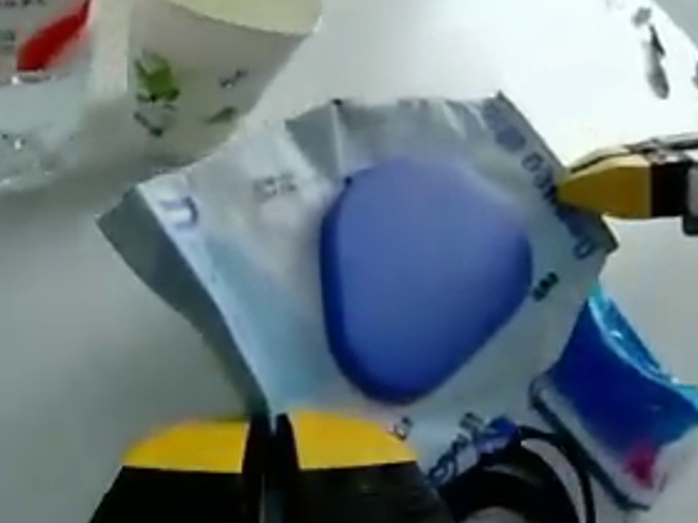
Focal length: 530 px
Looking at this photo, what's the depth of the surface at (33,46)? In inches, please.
Around 4.7in.

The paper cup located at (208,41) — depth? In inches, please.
Around 6.3in.

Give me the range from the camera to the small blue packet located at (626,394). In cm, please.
Around 24.2cm.

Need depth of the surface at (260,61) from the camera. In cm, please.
Around 17.4cm.

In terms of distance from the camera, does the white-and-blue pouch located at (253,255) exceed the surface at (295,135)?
No.

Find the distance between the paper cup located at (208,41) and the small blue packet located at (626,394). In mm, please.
Around 253mm.

